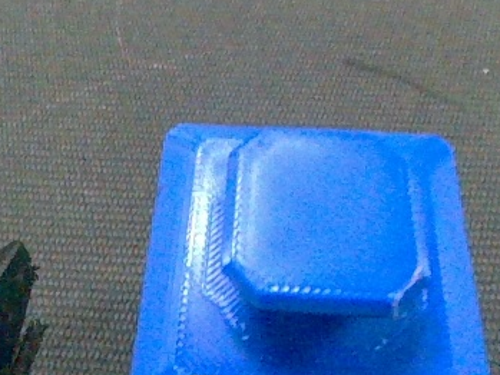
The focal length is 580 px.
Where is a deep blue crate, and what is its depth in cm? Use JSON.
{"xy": [311, 339], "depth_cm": 7.0}
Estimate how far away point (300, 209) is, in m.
0.068
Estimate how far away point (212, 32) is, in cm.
20.1
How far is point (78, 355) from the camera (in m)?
0.136
